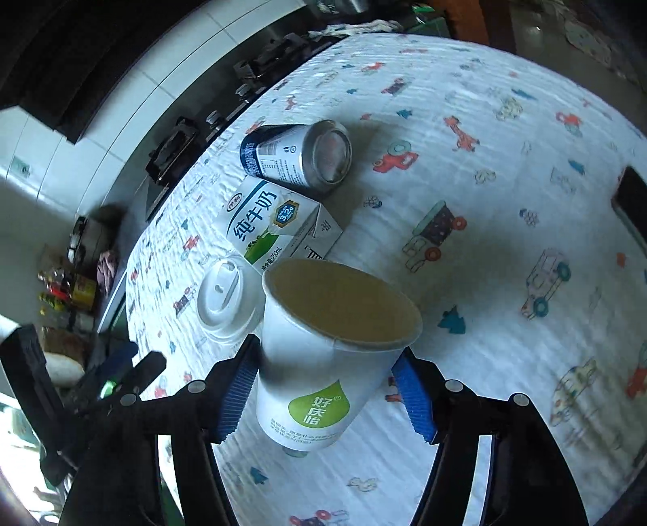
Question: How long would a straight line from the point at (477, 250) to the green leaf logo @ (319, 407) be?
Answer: Around 13.5cm.

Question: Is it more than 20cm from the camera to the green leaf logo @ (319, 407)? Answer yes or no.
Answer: no

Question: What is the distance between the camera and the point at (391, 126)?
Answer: Around 21.2cm.

